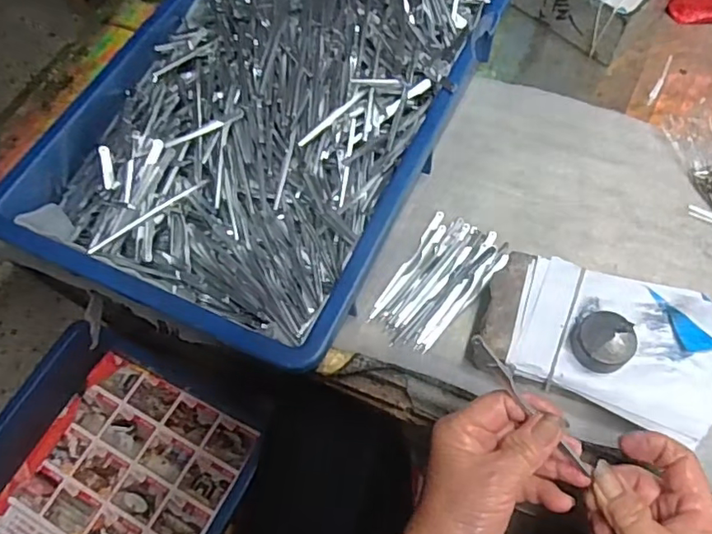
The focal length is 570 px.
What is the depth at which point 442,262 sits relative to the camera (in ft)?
1.517

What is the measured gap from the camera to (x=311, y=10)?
49.2 centimetres

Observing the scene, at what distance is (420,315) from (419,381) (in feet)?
0.172

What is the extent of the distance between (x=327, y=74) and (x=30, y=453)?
21.62 inches

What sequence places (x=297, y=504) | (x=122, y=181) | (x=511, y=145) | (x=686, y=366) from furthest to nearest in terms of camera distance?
1. (x=297, y=504)
2. (x=511, y=145)
3. (x=122, y=181)
4. (x=686, y=366)

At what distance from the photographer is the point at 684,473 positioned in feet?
1.015

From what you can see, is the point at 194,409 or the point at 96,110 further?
the point at 194,409

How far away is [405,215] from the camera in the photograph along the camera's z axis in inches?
19.13

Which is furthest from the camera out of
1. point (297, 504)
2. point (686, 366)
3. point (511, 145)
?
point (297, 504)

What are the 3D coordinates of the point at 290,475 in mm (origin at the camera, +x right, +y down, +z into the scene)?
(-72, 238, 658)

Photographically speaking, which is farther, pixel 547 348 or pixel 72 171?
pixel 72 171

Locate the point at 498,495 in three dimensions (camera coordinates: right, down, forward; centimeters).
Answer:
(7.7, 12.3, 30.1)

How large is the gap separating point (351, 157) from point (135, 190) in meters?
0.169

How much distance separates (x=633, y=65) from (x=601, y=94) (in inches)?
1.84

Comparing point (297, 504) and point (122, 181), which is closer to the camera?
point (122, 181)

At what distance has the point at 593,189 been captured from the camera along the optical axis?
47.9 cm

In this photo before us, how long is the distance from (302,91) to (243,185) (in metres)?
0.092

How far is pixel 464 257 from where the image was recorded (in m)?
0.462

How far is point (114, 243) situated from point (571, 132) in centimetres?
39.8

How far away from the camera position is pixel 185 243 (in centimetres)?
45.3

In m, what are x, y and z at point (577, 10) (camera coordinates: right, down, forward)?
(0.210, -0.243, 0.518)

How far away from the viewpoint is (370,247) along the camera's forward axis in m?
0.401

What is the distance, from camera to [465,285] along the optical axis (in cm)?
44.9
